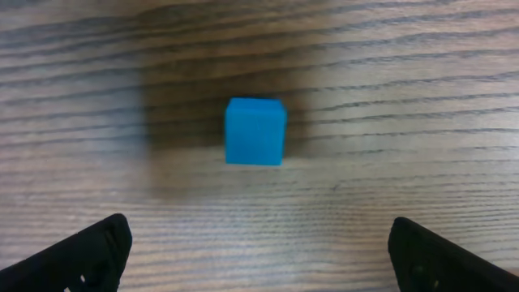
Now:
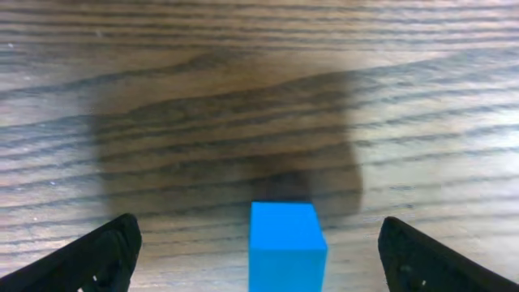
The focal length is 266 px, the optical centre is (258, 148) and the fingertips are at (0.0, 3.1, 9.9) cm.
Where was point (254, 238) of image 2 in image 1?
[230, 108]
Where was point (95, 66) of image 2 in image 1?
out of view
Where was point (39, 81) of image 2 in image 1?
out of view
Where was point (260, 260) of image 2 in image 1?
[235, 122]
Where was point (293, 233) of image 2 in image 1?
[260, 108]
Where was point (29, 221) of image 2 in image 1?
[52, 113]
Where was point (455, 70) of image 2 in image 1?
out of view
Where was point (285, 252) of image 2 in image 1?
[253, 115]
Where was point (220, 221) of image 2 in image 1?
[206, 115]
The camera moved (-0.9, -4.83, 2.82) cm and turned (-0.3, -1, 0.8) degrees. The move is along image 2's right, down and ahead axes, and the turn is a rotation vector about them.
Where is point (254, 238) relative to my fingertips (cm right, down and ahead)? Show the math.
Same point in image 1: (230, 108)
Lens distortion: small
Corrected for the turn = (230, 108) rotated by (0.3, 1, -0.8) degrees = (234, 107)
Shift in y = 107 - 238 = -131 px
Pixels from centre = 107 - 148 = -41 px
Depth = (focal length * move down - pixels from centre * move ahead) / shift = (266 * (-4.83) - (-41) * 2.82) / (-131) = (-1284.78 - (-115.62)) / (-131) = -1169.16 / (-131) = 8.9 cm
Right of the camera = (x - centre x) * depth / focal length = (254 - 258) * 8.9 / 266 = -0.1 cm
Down from the camera = (y - centre y) * depth / focal length = (238 - 148) * 8.9 / 266 = 3.0 cm
Offset = (right, down, depth) - fingertips = (-0.1, 3.0, 8.9) - (0.0, 3.1, 9.9) = (-0.1, -0.1, -1.0) cm
Would closing now pinch that exact spot? yes
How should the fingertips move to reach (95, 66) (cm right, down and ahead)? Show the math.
Same point in image 1: out of view, so can't triangulate
Estimated depth ~ 8.9 cm
Right of the camera = (x - centre x) * depth / focal length = (95 - 258) * 8.9 / 266 = -5.5 cm
Down from the camera = (y - centre y) * depth / focal length = (66 - 148) * 8.9 / 266 = -2.7 cm
Offset = (right, down, depth) - fingertips = (-5.5, -2.7, 8.9) - (0.0, 3.1, 9.9) = (-5.5, -5.8, -1.0) cm
Would closing now pinch that exact spot? no
